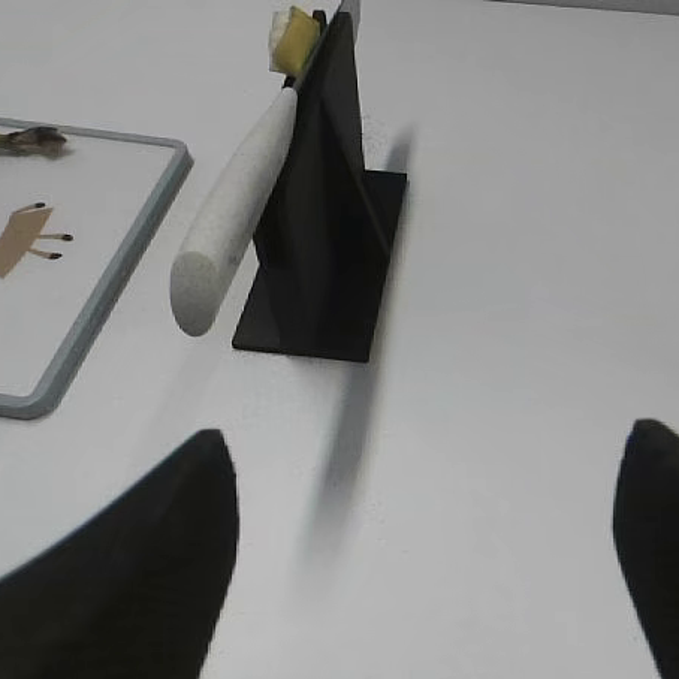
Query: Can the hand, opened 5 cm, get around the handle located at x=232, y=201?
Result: Yes.
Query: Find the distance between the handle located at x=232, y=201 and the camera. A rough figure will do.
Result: I'd estimate 29 cm.
